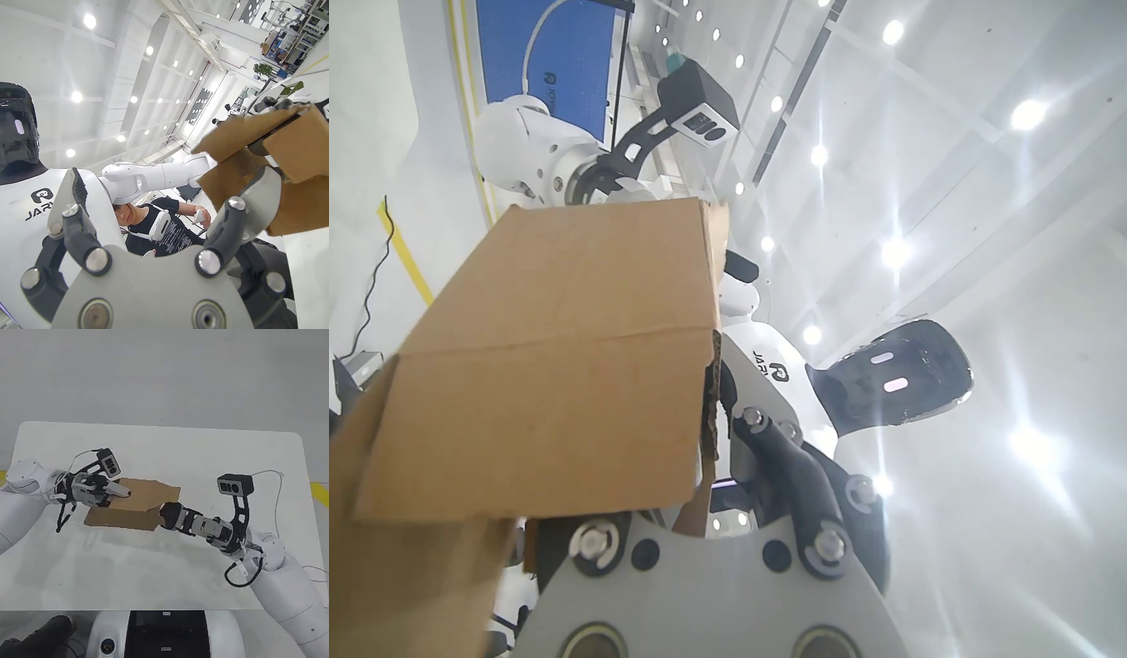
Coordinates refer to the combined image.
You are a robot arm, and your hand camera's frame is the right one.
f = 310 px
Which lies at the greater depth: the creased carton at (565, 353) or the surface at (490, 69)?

the surface at (490, 69)

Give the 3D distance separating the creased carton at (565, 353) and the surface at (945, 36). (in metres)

about 5.8 m

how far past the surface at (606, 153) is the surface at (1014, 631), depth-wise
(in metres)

about 2.7 m

